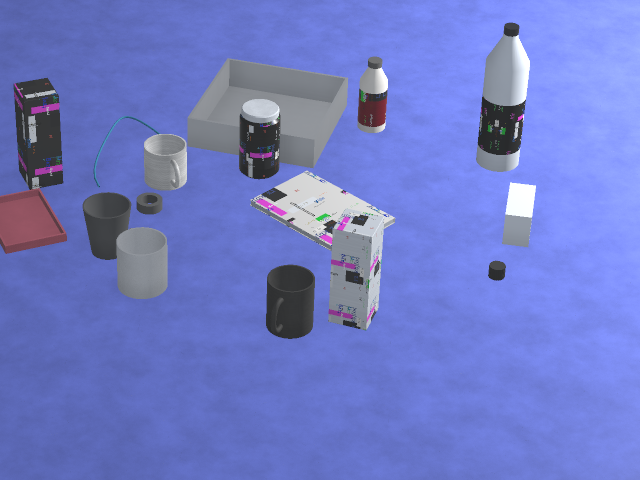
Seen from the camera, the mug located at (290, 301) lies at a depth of 10.3 ft.
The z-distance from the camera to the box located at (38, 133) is 11.4 ft.
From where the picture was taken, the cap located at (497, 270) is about 11.0 ft away.
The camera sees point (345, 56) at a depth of 13.3 ft.
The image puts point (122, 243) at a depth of 10.7 ft.
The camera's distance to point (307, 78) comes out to 12.7 ft.
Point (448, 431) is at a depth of 9.8 ft.
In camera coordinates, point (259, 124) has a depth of 11.6 ft.
